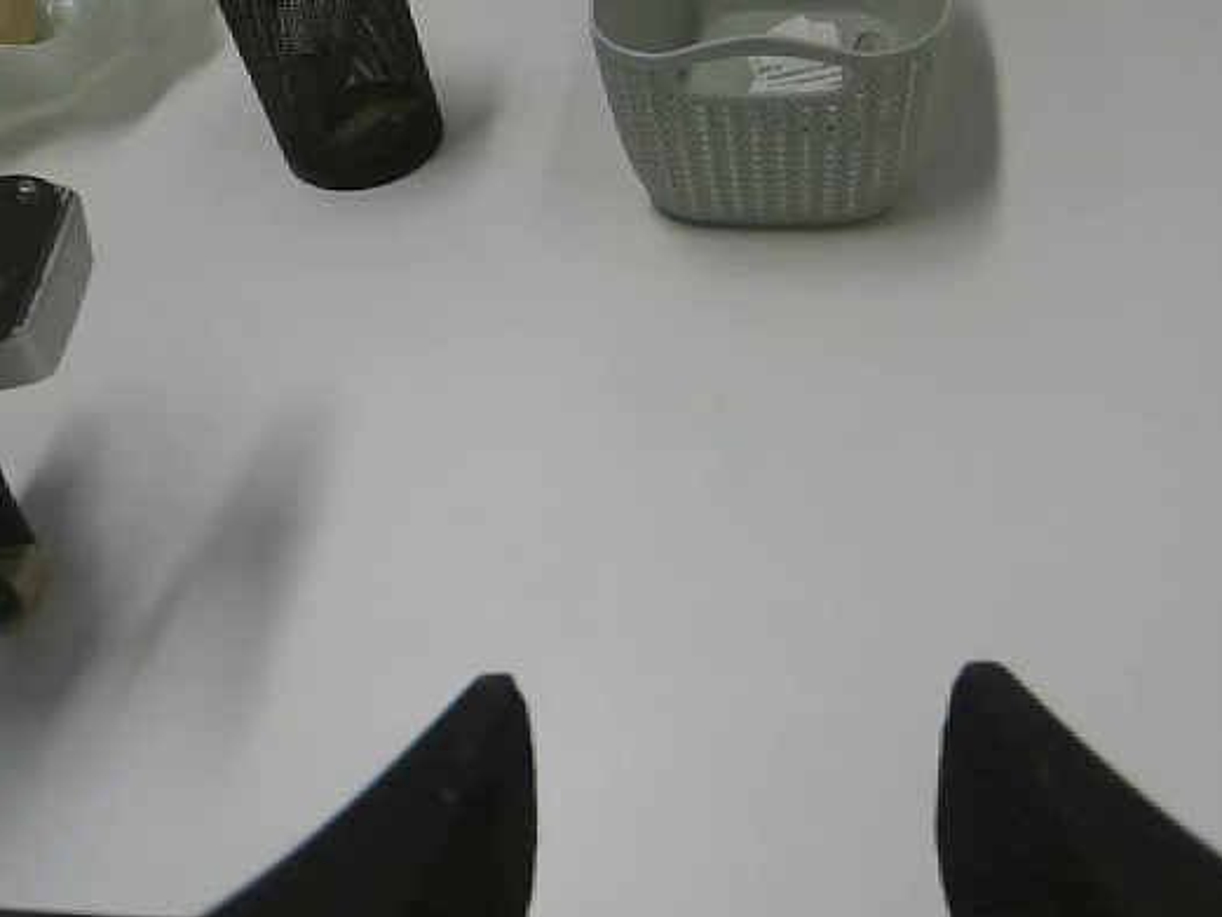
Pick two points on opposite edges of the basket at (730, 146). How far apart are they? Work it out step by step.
Physical span ≈ 13.1 cm
Edges: (613, 112), (927, 112)
Apparent span = 927 - 613 = 314 px
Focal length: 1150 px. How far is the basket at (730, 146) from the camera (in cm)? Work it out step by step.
Depth = focal length * physical span / apparent span = 1150 * 13.1 / 314 = 48.0 cm
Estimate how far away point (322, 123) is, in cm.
53.1
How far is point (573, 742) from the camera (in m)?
0.374
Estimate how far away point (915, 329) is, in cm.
47.9
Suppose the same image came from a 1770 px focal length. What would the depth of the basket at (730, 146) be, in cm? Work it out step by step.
Depth = focal length * physical span / apparent span = 1770 * 13.1 / 314 = 73.8 cm
